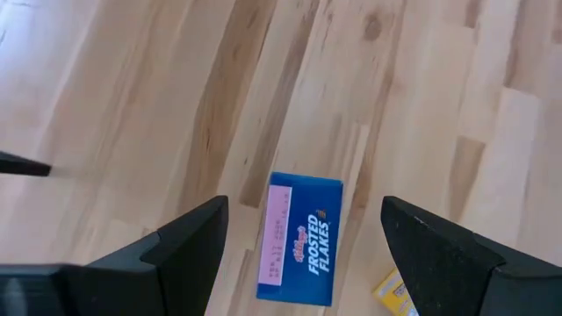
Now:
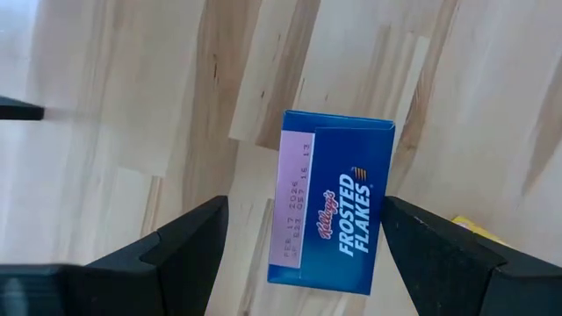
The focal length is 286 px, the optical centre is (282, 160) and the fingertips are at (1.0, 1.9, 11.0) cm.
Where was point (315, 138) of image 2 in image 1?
[292, 190]
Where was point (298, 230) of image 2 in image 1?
[279, 255]
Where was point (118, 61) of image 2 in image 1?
[127, 130]
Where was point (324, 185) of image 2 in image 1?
[298, 222]
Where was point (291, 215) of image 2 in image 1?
[275, 244]
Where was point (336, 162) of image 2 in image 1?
[306, 206]
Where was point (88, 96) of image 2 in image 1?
[95, 158]
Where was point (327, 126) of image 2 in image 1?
[300, 183]
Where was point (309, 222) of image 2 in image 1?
[287, 249]
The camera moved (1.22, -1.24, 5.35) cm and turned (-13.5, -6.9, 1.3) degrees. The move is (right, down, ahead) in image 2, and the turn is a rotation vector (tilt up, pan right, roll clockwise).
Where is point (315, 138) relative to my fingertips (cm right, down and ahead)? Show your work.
In image 1: (292, 190)
Lens distortion: small
Corrected for the turn = (292, 190) rotated by (13.5, 6.9, -1.3) degrees = (327, 122)
Disparity in y = 122 − 138 = -16 px
Pixels from centre = 122 − 160 = -38 px
Depth = (focal length × move down − pixels from centre × move ahead) ÷ disparity = (286 × (-1.24) − (-38) × 5.35) ÷ (-16) = (-354.64 − (-203.3)) ÷ (-16) = -151.34 ÷ (-16) = 9.5 cm
Right of the camera = (x − centre x) × depth ÷ focal length = (315 − 282) × 9.5 ÷ 286 = 1.1 cm
Down from the camera = (y − centre y) × depth ÷ focal length = (138 − 160) × 9.5 ÷ 286 = -0.7 cm
Offset = (right, down, depth) − fingertips = (1.1, -0.7, 9.5) − (1.0, 1.9, 11.0) = (0.1, -2.6, -1.5) cm
Between the fingers? no
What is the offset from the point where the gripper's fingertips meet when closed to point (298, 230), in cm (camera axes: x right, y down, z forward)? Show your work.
In image 1: (279, 255)
Lens distortion: small
Corrected for the turn = (279, 255) rotated by (13.5, 6.9, -1.3) degrees = (314, 184)
Disparity in y = 184 − 230 = -46 px
Pixels from centre = 184 − 160 = 24 px
Depth = (focal length × move down − pixels from centre × move ahead) ÷ disparity = (286 × (-1.24) − 24 × 5.35) ÷ (-46) = (-354.64 − 128.4) ÷ (-46) = -483.04 ÷ (-46) = 10.5 cm
Right of the camera = (x − centre x) × depth ÷ focal length = (298 − 282) × 10.5 ÷ 286 = 0.6 cm
Down from the camera = (y − centre y) × depth ÷ focal length = (230 − 160) × 10.5 ÷ 286 = 2.6 cm
Offset = (right, down, depth) − fingertips = (0.6, 2.6, 10.5) − (1.0, 1.9, 11.0) = (-0.4, 0.7, -0.5) cm
Between the fingers? yes
